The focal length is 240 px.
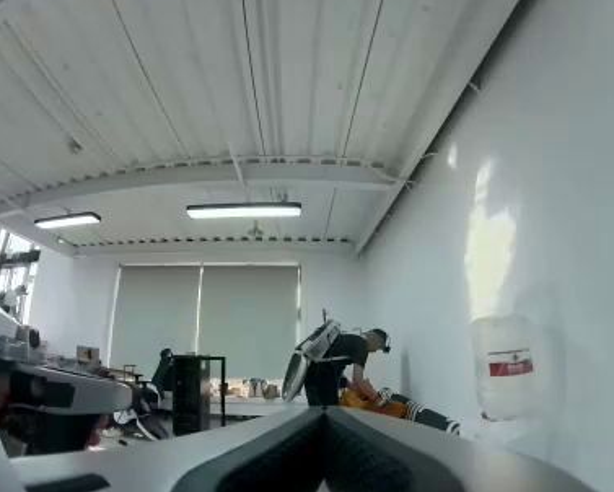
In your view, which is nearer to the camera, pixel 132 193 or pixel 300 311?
pixel 132 193

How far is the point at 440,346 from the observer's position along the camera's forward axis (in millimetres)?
1605

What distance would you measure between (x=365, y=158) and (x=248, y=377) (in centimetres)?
339.2

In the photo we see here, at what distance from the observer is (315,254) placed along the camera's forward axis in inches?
160.84

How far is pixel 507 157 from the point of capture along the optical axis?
1.072 metres

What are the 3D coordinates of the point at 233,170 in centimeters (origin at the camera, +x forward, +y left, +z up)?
(230.7, 68.6, 71.7)

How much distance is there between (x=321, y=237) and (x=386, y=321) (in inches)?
68.71

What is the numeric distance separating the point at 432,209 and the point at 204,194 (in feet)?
7.960

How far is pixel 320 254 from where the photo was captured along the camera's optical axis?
4.087 m

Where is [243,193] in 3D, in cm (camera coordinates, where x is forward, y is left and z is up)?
(283.9, 72.5, 61.3)

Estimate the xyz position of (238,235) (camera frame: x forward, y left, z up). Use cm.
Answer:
(388.9, 107.6, 18.1)

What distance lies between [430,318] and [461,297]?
457mm

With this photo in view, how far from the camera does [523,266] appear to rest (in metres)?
0.935

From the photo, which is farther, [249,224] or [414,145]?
[249,224]

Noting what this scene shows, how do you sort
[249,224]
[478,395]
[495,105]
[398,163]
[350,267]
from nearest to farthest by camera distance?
[478,395] → [495,105] → [398,163] → [249,224] → [350,267]

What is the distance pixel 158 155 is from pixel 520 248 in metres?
2.866

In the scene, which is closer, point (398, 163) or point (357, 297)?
point (398, 163)

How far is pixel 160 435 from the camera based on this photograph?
2173 millimetres

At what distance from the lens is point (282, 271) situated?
408.8 centimetres

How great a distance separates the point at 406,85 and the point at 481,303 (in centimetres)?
152.7

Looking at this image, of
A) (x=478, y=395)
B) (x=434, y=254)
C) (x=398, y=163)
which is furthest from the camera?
(x=398, y=163)

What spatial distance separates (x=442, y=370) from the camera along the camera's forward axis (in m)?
1.519

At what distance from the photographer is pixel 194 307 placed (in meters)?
3.808
